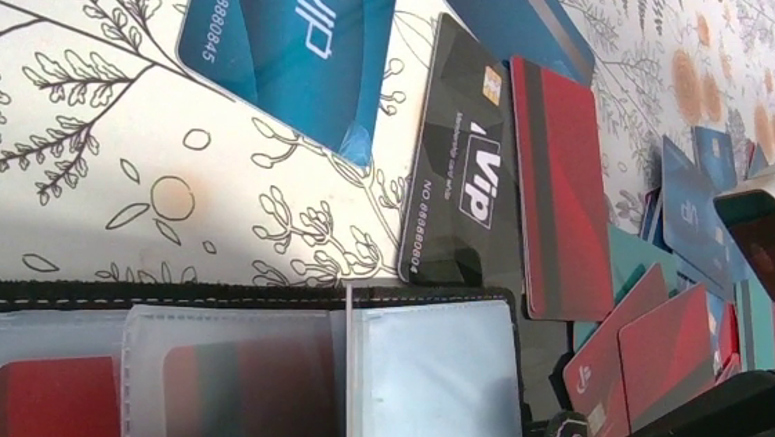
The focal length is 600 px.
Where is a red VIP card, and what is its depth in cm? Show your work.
Position in the image: (558, 150)
Endpoints: (554, 73), (571, 319)
Apparent size = sqrt((571 - 554)**2 + (319 - 73)**2) = 247 px
Actual size ~ 8.8 cm
Distance = focal length * actual size / apparent size = 600 * 8.8 / 247 = 21.4 cm
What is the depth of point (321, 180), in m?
0.141
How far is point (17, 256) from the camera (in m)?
0.096
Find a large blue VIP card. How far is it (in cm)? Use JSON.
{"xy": [286, 31], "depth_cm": 13.7}
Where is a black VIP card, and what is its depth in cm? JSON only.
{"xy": [460, 228], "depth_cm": 17.2}
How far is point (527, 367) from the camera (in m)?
0.189
